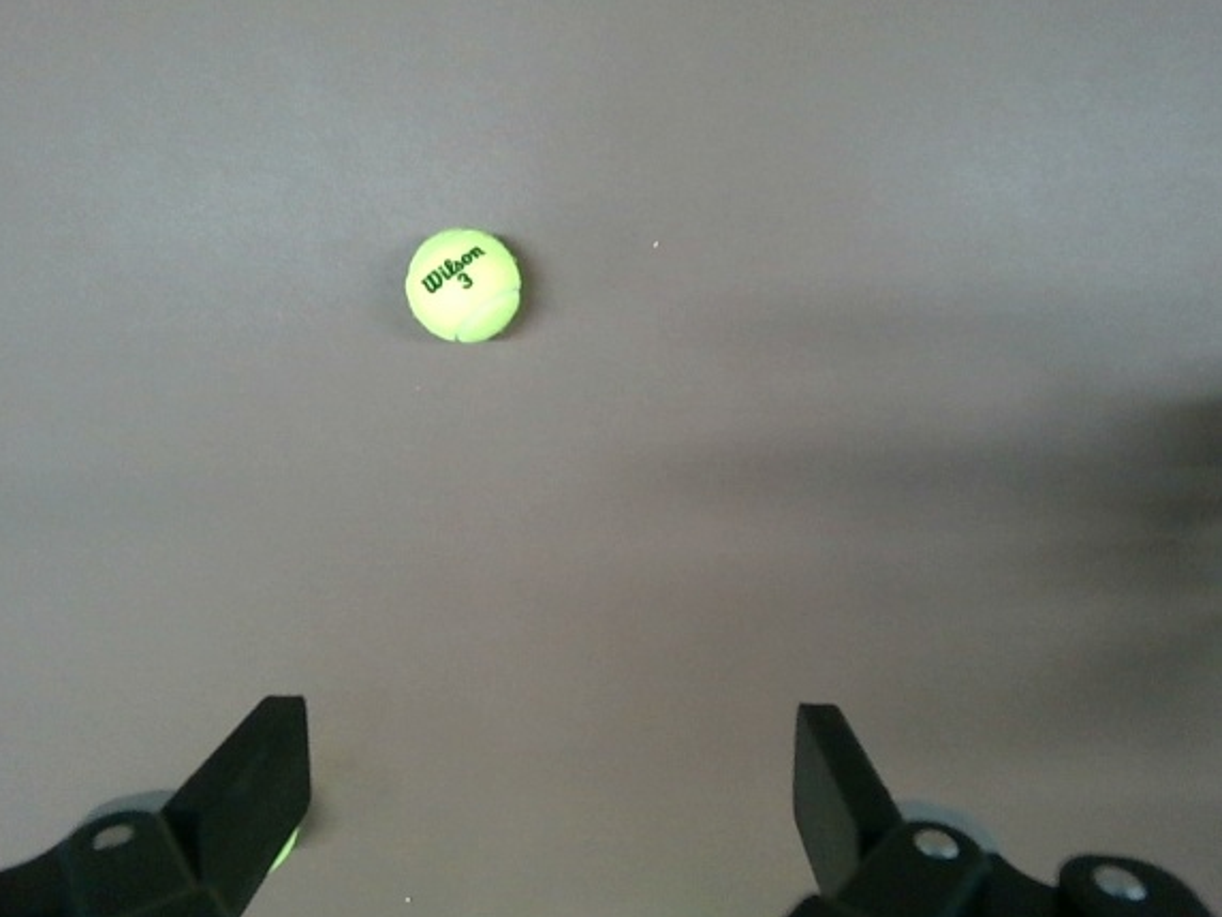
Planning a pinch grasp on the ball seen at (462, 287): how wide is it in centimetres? 7
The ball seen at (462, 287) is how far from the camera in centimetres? 48
